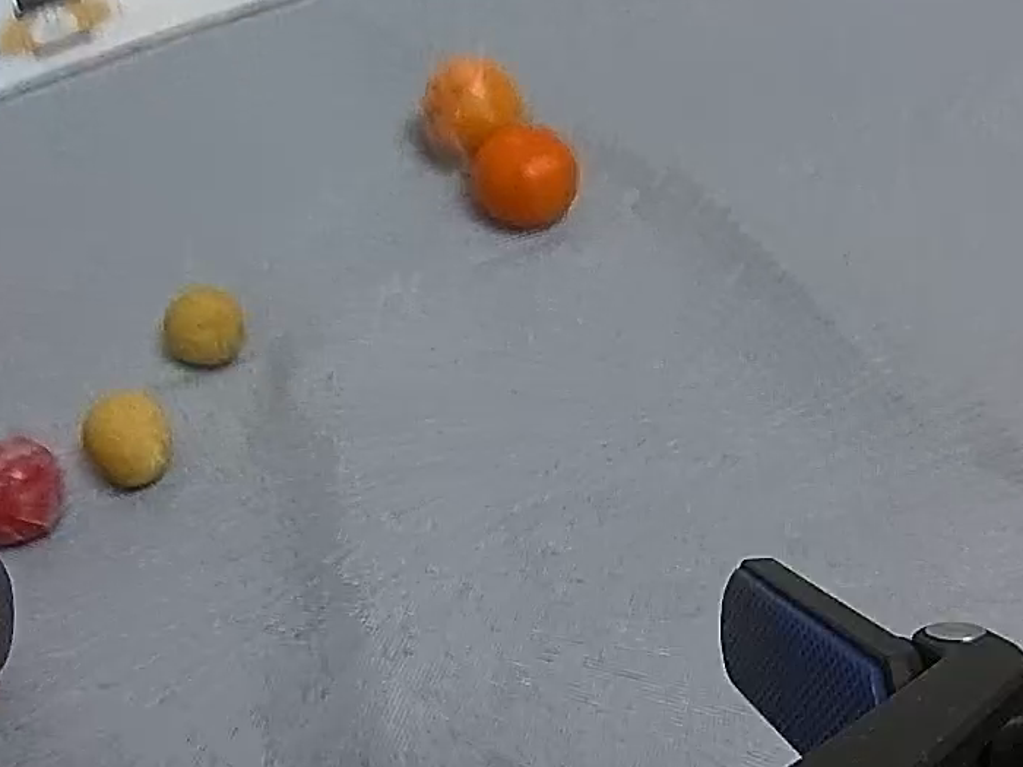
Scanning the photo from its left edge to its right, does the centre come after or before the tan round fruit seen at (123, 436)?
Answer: after
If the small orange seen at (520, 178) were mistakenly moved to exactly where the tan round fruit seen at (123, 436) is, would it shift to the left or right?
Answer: left
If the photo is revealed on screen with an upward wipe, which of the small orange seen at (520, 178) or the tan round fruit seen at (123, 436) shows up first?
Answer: the tan round fruit
